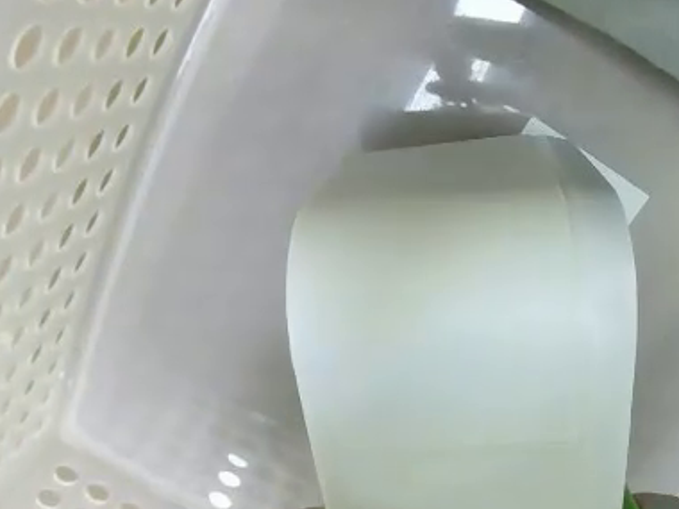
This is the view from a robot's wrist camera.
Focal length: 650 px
The distance between the lens and point <306, 288> is eighty-two millimetres.
Between point <226, 179> and point <104, 393>, the one more in the foreground is point <226, 179>.
Measured from the camera, point <34, 168> is one hundred eighteen millimetres away.
A string stretched from point <226, 179> to point <104, 393> would measure eighty millimetres.
From the viewpoint of this photo, point <263, 79> is one hundred fifty-one millimetres away.
The camera is separated from point <494, 86> by one hundred forty-three millimetres.
Point <93, 508> sits one hundred eighty millimetres from the camera.
